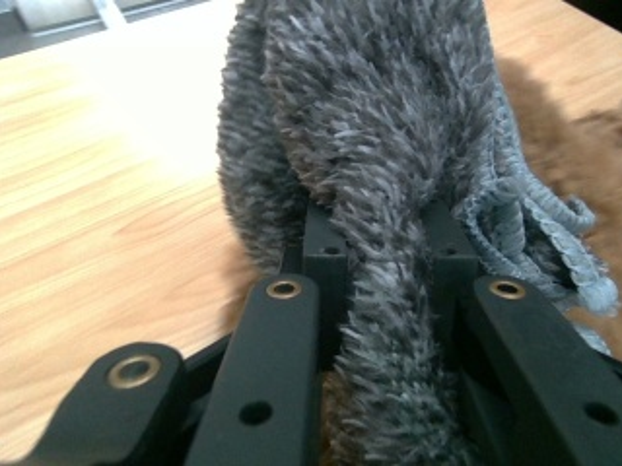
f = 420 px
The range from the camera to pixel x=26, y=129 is 12.1 inches.
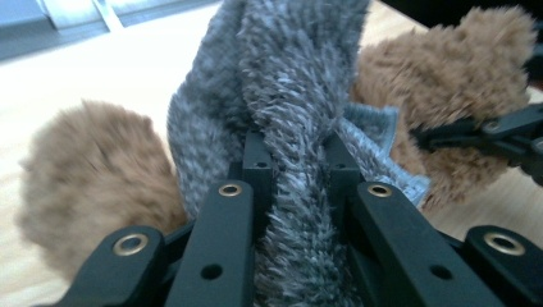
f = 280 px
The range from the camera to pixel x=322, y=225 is 3.3 inches.
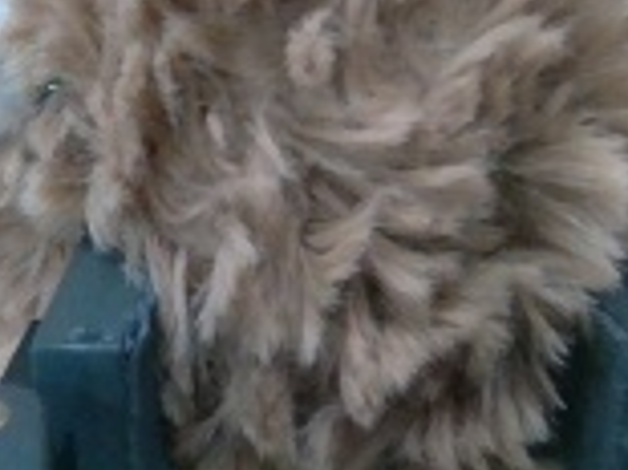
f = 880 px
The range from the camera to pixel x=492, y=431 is 3.1 inches.
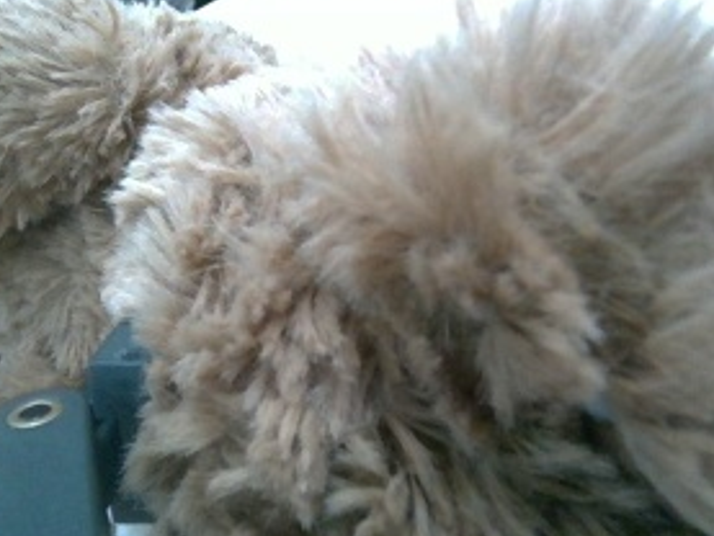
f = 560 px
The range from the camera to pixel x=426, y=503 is 2.5 inches.
